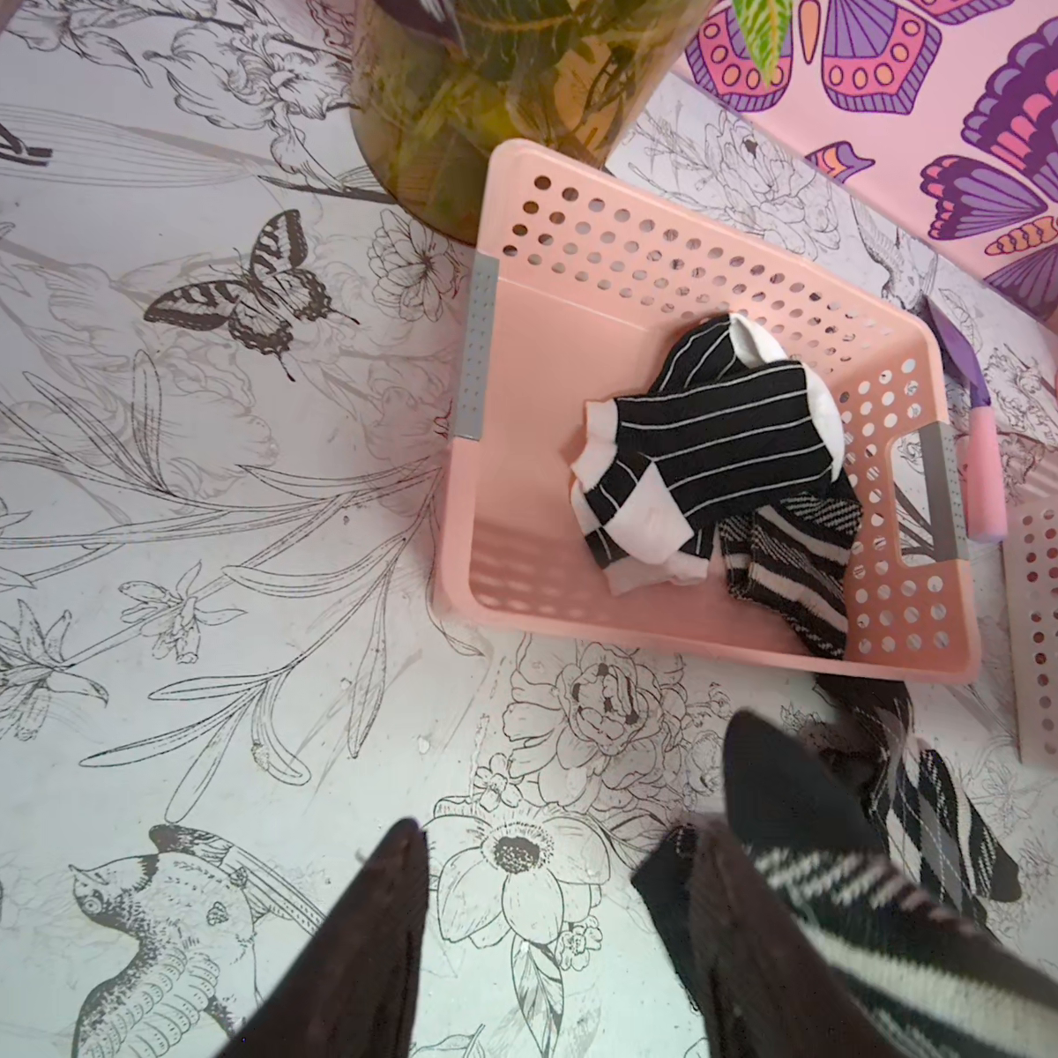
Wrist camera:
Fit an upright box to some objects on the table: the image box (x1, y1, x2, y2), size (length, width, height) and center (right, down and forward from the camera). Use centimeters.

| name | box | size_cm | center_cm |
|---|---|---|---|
| pink plastic basket | [437, 140, 980, 682] | [31.8, 21.2, 8.3] | [11.0, -3.9, 32.6] |

